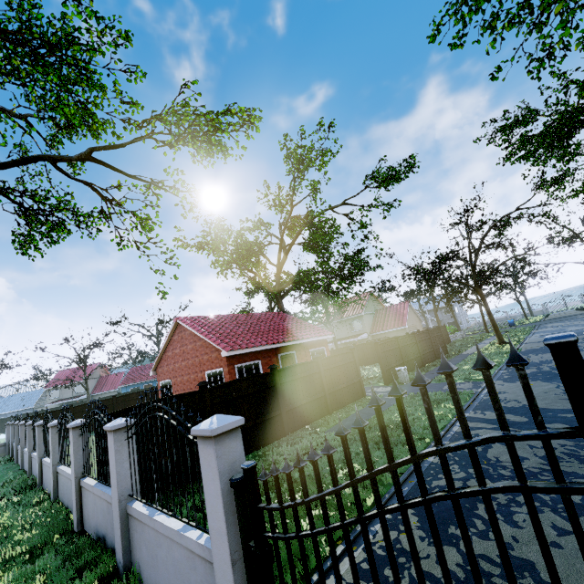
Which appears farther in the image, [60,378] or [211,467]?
[60,378]

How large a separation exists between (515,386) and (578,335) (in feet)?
53.3

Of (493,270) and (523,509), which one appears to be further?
(493,270)

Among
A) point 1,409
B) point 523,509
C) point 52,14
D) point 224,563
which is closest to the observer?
point 224,563

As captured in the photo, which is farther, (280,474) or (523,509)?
(280,474)

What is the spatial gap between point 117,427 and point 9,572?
401 centimetres

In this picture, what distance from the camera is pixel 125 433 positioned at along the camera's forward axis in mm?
5359

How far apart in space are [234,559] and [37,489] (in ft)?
39.6

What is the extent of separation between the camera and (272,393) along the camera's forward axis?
1084 centimetres

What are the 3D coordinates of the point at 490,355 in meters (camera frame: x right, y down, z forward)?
(14.02, 4.48, 20.62)

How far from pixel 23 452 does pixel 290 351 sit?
15.7 m

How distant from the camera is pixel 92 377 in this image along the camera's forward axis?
199ft

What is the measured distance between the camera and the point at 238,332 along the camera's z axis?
1983cm

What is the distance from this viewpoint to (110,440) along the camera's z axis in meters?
5.30

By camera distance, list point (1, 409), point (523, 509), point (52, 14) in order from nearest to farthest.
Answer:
point (523, 509) < point (52, 14) < point (1, 409)

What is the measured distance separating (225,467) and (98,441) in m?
5.14

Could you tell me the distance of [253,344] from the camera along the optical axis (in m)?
18.2

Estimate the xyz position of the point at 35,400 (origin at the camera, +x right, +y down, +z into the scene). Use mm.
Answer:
(-52836, 22242, 60062)

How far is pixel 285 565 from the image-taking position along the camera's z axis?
4523 mm

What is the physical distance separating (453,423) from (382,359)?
8514 millimetres

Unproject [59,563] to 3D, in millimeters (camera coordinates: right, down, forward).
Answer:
(-4169, 4874, 5242)

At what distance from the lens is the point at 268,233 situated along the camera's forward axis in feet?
139

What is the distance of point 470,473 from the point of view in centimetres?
592
